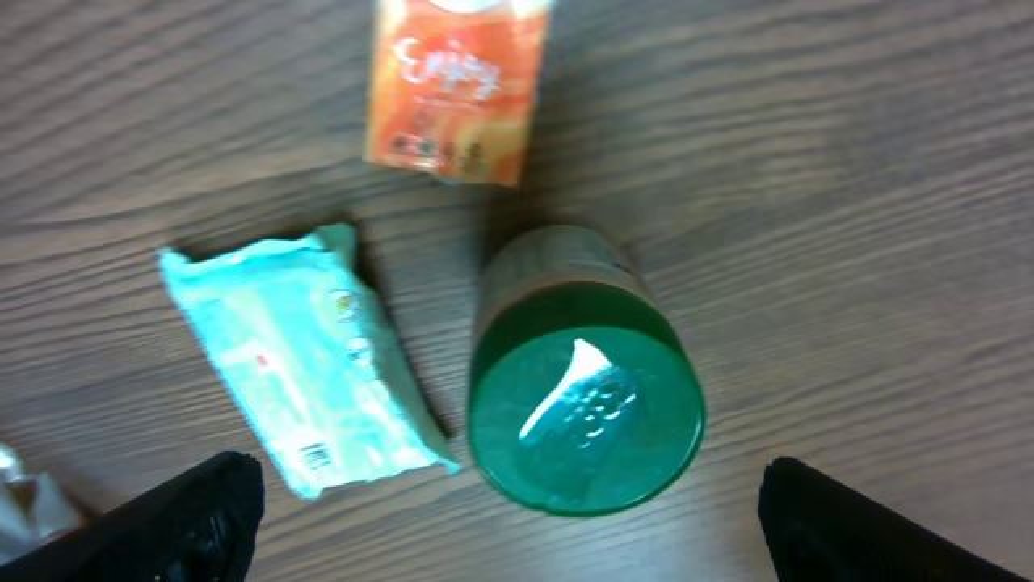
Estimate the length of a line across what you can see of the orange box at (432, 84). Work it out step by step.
True size: about 5.1 cm
Edge pixels: (370, 79), (536, 94)
Size in pixels = sqrt((536 - 370)^2 + (94 - 79)^2) = 167 px
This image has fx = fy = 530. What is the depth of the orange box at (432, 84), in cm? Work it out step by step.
Distance from the camera = focal length * true size / size in pixels = 530 * 5.1 / 167 = 16.2 cm
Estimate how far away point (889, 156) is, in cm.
19.5
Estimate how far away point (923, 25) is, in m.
0.18
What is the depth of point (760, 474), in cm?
25.9
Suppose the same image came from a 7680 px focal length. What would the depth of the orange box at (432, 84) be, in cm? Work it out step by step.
Distance from the camera = focal length * true size / size in pixels = 7680 * 5.1 / 167 = 234.5 cm
